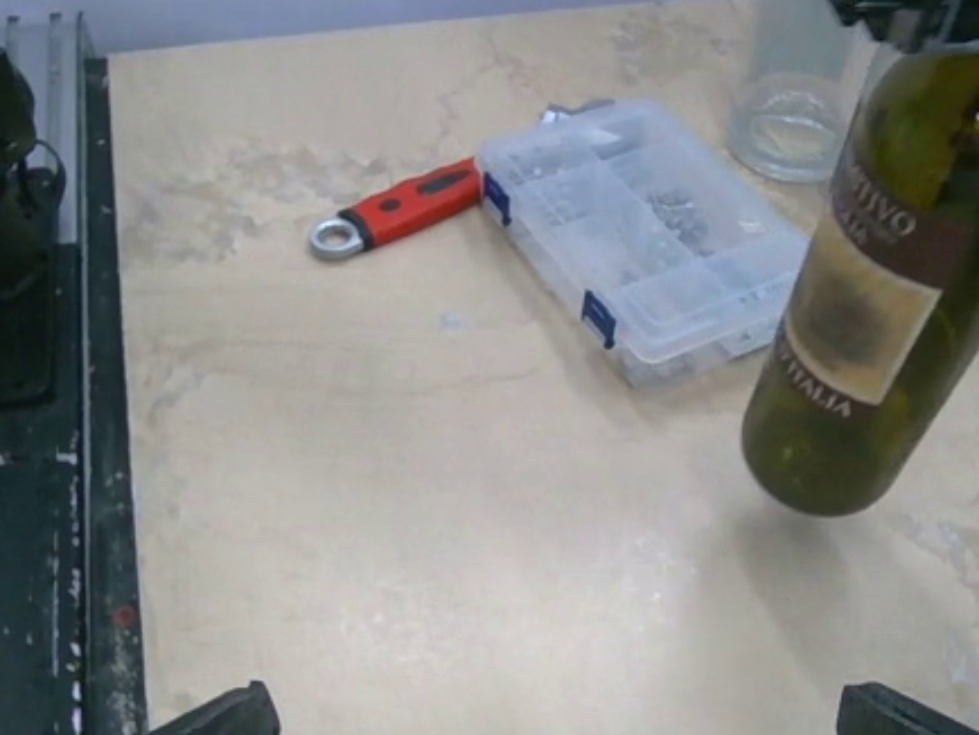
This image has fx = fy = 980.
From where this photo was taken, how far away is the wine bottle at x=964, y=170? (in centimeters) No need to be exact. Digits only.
29
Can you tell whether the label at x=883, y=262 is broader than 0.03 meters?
yes
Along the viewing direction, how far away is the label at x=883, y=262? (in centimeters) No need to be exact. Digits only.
32
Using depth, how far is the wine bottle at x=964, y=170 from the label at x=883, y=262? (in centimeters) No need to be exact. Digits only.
4
